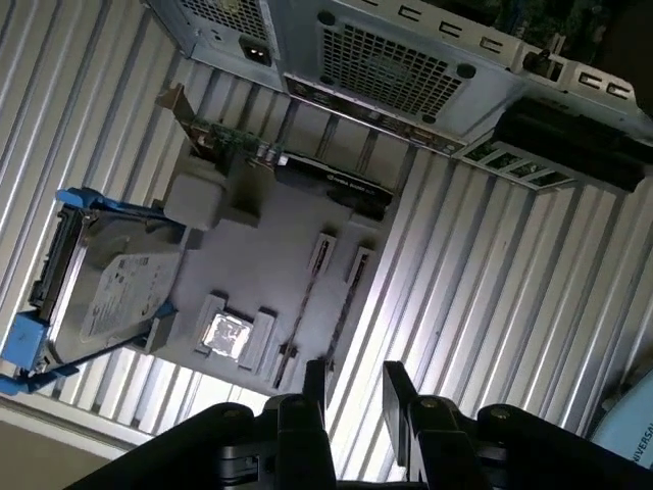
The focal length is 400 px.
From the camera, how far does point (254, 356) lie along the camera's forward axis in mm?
362

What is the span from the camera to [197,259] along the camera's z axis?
0.368m

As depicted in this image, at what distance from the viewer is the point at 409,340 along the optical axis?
0.375 m

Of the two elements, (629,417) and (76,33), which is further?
(76,33)

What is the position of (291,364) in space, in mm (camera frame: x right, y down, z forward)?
(-32, 103, 358)

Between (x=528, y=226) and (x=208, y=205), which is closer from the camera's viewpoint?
(x=208, y=205)

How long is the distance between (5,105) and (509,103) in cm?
43.4

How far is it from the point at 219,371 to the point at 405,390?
27.6 centimetres

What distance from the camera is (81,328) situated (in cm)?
24.8

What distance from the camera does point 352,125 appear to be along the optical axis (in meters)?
0.373

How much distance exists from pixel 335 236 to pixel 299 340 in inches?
3.95

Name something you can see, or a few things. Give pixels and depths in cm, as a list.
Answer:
- ram (304, 311): 36.8 cm

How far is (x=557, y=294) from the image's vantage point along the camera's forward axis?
14.67 inches

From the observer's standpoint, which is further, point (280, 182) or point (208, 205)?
point (280, 182)

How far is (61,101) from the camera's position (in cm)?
37.3

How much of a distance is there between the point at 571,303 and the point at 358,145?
0.811 feet

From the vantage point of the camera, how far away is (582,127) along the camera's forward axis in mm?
223

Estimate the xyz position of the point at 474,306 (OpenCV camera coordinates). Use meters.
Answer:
(0.137, 0.053, 0.374)
